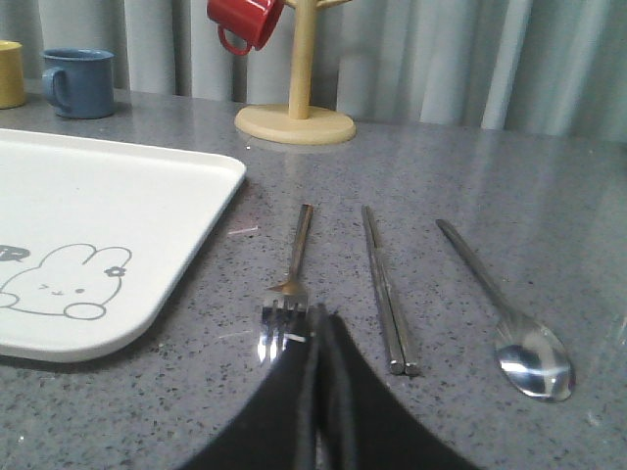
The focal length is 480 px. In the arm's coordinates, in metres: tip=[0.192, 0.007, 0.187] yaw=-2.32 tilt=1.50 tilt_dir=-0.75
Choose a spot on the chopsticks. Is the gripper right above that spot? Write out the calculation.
Chopsticks: at (387, 295)
Where the gripper would land: below the image
Gap right in the image ≈ 0.043 m
Gap up in the image ≈ 0.146 m
Image right, in the arm's axes = (cos(yaw), sin(yaw)) = (cos(-2.32), sin(-2.32)) = (-0.681, -0.732)
Image up, in the arm's axes = (-sin(yaw), cos(yaw)) = (0.732, -0.681)
Move = gap right × image right + gap up × image up = 0.043 × (-0.681, -0.732) + 0.146 × (0.732, -0.681) = (0.078, -0.131) m
New position = tip + move = (0.192, 0.007) + (0.078, -0.131) = (0.270, -0.124) m
Length of the move = √(0.078² + (-0.131)²) = 0.152 m
Lined up (within 0.02 m)? 0.152 ≥ 0.02, so no
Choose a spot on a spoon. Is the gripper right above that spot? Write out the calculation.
Spoon: at (509, 313)
Where the gripper would land: below the image
Gap right in the image ≈ 0.111 m
Gap up in the image ≈ 0.139 m
Image right, in the arm's axes = (cos(yaw), sin(yaw)) = (cos(-2.32), sin(-2.32)) = (-0.681, -0.732)
Image up, in the arm's axes = (-sin(yaw), cos(yaw)) = (0.732, -0.681)
Move = gap right × image right + gap up × image up = 0.111 × (-0.681, -0.732) + 0.139 × (0.732, -0.681) = (0.026, -0.176) m
New position = tip + move = (0.192, 0.007) + (0.026, -0.176) = (0.218, -0.169) m
Length of the move = √(0.026² + (-0.176)²) = 0.178 m
Lined up (within 0.02 m)? 0.178 ≥ 0.02, so no
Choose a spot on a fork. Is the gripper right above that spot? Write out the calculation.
Fork: at (289, 284)
Where the gripper would land: below the image
Gap right in the image ≈ -0.015 m
Gap up in the image ≈ 0.146 m
Image right, in the arm's axes = (cos(yaw), sin(yaw)) = (cos(-2.32), sin(-2.32)) = (-0.681, -0.732)
Image up, in the arm's axes = (-sin(yaw), cos(yaw)) = (0.732, -0.681)
Move = gap right × image right + gap up × image up = -0.015 × (-0.681, -0.732) + 0.146 × (0.732, -0.681) = (0.117, -0.088) m
New position = tip + move = (0.192, 0.007) + (0.117, -0.088) = (0.309, -0.081) m
Length of the move = √(0.117² + (-0.088)²) = 0.146 m
Lined up (within 0.02 m)? 0.146 ≥ 0.02, so no
